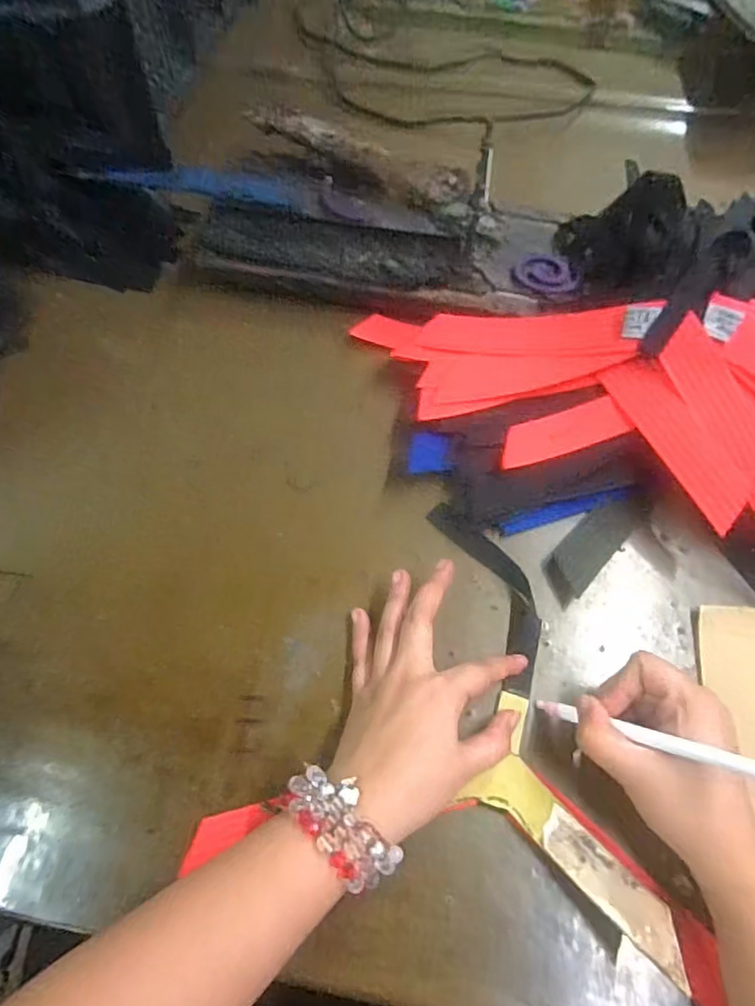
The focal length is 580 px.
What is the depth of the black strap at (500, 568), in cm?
40.1
